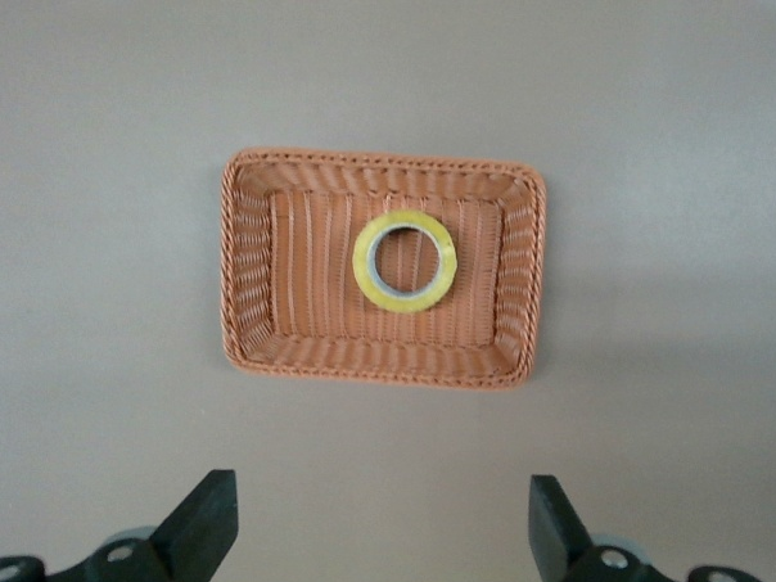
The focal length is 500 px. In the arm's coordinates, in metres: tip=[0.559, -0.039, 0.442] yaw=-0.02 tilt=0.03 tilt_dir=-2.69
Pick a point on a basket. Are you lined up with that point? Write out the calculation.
Basket: at (244, 269)
Where the gripper would land: (417, 328)
Offset right in the image ~ -0.191 m
Offset up in the image ~ 0.075 m
Image right, in the arm's axes = (cos(yaw), sin(yaw)) = (cos(-0.02), sin(-0.02)) = (1.000, -0.020)
Image up, in the arm's axes = (-sin(yaw), cos(yaw)) = (0.020, 1.000)
Move = offset right * image right + offset up * image up = -0.191 * (1.000, -0.020) + 0.075 * (0.020, 1.000) = (-0.190, 0.079) m
Target = tip + move = (0.559, -0.039) + (-0.190, 0.079) = (0.369, 0.040) m
Length of the move = sqrt((-0.190)**2 + 0.079**2) = 0.206 m
Lined up (within 0.02 m)? 0.206 >= 0.02, so no
